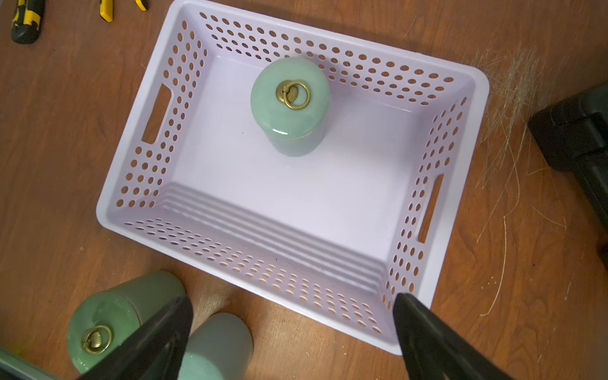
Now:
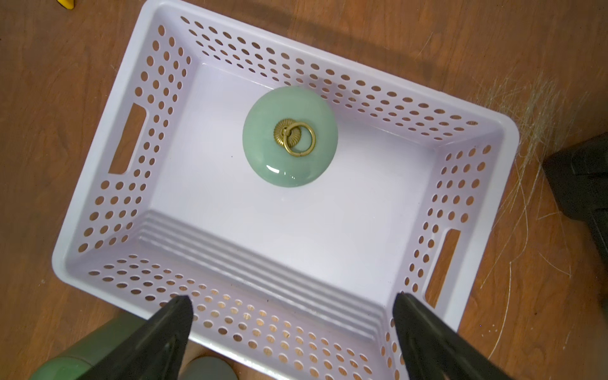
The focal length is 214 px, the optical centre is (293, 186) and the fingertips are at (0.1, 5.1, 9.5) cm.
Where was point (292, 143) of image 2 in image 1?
[291, 99]
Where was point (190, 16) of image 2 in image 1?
[207, 11]
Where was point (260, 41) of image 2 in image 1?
[264, 25]
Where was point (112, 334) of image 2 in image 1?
[139, 288]
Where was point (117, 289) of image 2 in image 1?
[148, 235]
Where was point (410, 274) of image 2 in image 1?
[405, 225]
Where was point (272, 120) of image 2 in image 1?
[274, 83]
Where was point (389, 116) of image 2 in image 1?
[378, 85]
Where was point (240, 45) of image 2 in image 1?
[248, 32]
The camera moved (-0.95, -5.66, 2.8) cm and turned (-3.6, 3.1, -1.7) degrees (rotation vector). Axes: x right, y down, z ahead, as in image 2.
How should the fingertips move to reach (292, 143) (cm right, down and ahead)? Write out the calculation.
Same point in image 1: (291, 99)
Lens distortion: small
Without the rotation = (291, 99) rotated by (3.6, -3.1, 1.7) degrees = (282, 83)
Parallax in y = 83 - 143 = -60 px
Pixels from centre = 83 - 186 = -103 px
Depth = (focal length * move down - pixels from centre * move ahead) / parallax = (214 * (-5.66) - (-103) * 2.8) / (-60) = (-1211.24 - (-288.4)) / (-60) = -922.84 / (-60) = 15.4 cm
Right of the camera ~ -0.1 cm
Down from the camera ~ -2.9 cm
From the fingertips = (right, down, depth) - fingertips = (-0.1, -2.9, 15.4) - (0.1, 5.1, 9.5) = (-0.2, -8.0, 5.9) cm
Between the fingers? no
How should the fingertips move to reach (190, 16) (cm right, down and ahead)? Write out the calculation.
Same point in image 1: (207, 11)
Lens distortion: small, but non-square pixels can throw off triangulation
Depth by eye ~ 19.6 cm
Right of the camera ~ -9.5 cm
Down from the camera ~ -14.6 cm
From the fingertips = (right, down, depth) - fingertips = (-9.5, -14.6, 19.6) - (0.1, 5.1, 9.5) = (-9.6, -19.7, 10.1) cm
Between the fingers? no
